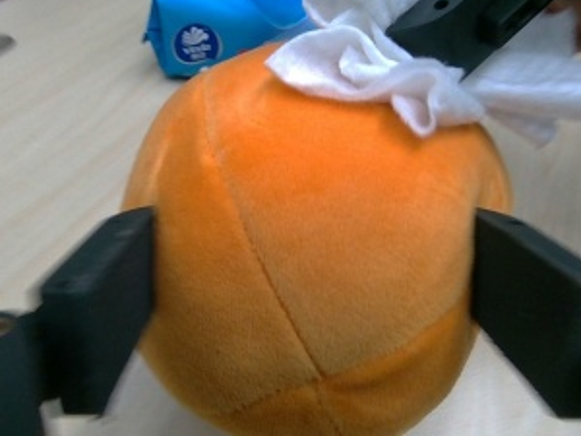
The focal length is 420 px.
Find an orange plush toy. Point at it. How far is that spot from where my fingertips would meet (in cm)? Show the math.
Where the fingertips would meet: at (306, 231), depth ≈ 11.4 cm
Orange plush toy: at (308, 336), depth ≈ 7.4 cm
Forward = object depth - fingertip depth = 7.4 - 11.4 = -4.0 cm
Right of the fingertips ≈ -0.3 cm
Down from the fingertips ≈ 1.6 cm
Total distance = sqrt(forward^2 + right^2 + down^2) = sqrt((-4.0)^2 + (-0.3)^2 + 1.6^2) = 4.3 cm
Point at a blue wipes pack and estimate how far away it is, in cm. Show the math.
Location: (221, 10)
Opposite edges: (148, 24), (306, 24)
Size in pixels = 306 - 148 = 158 px
Actual size ≈ 11.3 cm
Distance = focal length * actual size / size in pixels = 420 * 11.3 / 158 = 30.0 cm
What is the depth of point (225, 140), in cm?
8.2
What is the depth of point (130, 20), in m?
0.402
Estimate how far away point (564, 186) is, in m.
0.242
